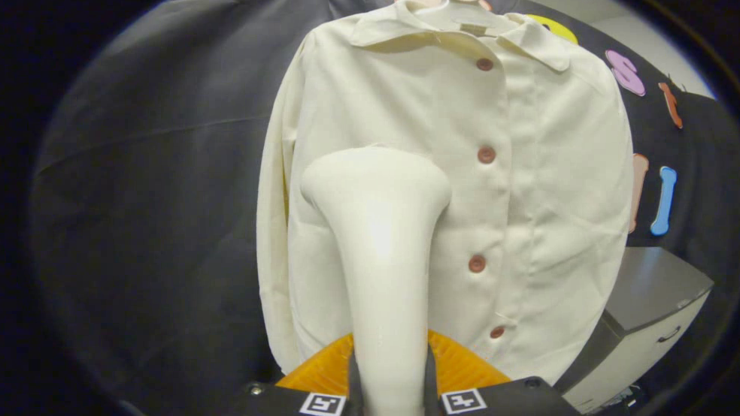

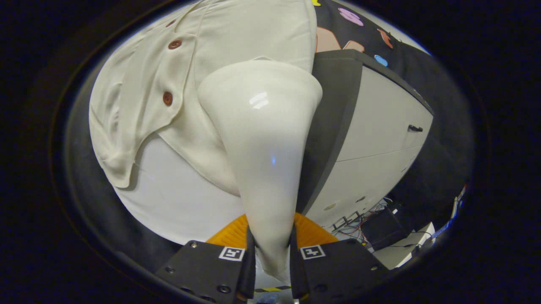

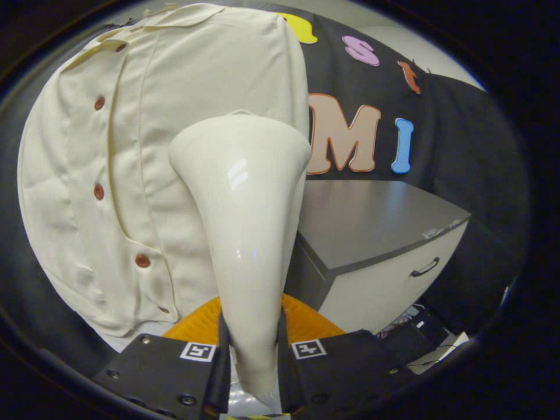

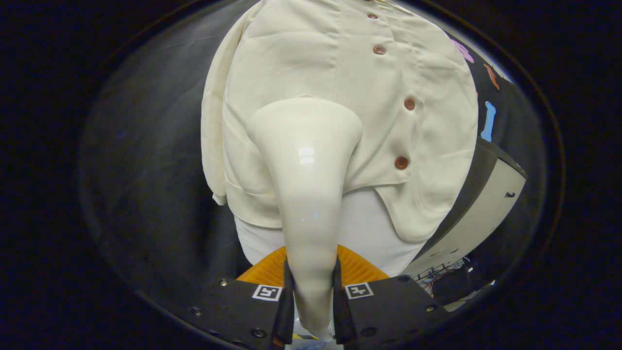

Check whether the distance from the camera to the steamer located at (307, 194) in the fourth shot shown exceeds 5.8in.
Nope.
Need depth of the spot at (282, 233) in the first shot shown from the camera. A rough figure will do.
9in.
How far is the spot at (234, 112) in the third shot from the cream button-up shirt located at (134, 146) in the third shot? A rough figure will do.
4in.
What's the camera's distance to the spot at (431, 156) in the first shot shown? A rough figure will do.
7in.
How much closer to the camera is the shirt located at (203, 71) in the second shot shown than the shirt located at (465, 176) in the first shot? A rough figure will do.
4in.
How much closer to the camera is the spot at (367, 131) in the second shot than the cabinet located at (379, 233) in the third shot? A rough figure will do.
3in.
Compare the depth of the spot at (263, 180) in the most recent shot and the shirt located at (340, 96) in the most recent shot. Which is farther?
The spot at (263, 180) in the most recent shot.
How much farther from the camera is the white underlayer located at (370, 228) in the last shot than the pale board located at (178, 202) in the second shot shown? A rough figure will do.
2in.
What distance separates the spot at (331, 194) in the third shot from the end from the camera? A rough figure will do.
9in.
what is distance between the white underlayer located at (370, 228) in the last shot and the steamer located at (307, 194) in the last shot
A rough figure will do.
6in.
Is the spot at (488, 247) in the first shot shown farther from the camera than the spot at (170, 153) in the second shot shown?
Yep.
